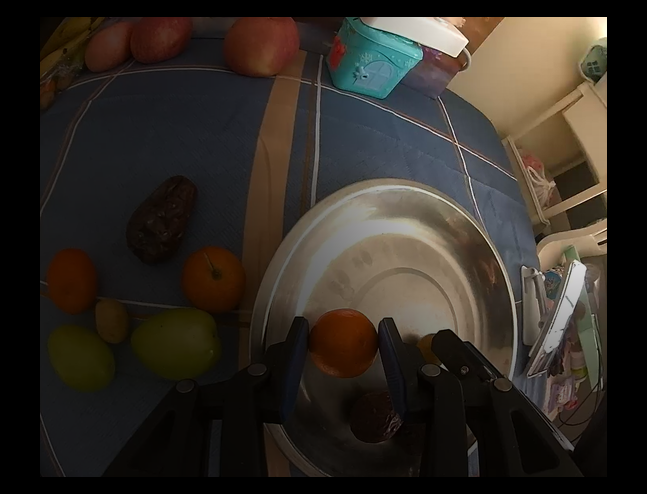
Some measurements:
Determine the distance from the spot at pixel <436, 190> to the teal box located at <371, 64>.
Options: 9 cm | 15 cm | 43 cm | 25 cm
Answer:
15 cm
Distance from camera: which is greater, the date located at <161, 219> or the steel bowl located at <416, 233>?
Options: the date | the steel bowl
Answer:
the steel bowl
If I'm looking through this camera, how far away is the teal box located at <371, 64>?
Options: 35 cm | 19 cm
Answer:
19 cm
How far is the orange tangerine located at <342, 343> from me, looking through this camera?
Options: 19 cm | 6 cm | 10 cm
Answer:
10 cm
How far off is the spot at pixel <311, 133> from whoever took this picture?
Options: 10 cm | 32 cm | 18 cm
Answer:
18 cm
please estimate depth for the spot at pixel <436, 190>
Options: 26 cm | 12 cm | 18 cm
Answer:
18 cm
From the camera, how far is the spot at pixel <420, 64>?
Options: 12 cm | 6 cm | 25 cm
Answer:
25 cm
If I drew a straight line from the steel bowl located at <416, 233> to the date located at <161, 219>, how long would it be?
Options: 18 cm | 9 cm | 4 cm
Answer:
18 cm
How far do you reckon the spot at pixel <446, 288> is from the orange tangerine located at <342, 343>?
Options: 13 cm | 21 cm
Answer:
13 cm
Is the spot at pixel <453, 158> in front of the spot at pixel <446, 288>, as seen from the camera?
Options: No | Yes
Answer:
No
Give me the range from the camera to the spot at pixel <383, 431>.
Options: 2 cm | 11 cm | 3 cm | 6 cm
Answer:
11 cm
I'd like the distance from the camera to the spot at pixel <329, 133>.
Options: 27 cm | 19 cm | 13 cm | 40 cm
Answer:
19 cm
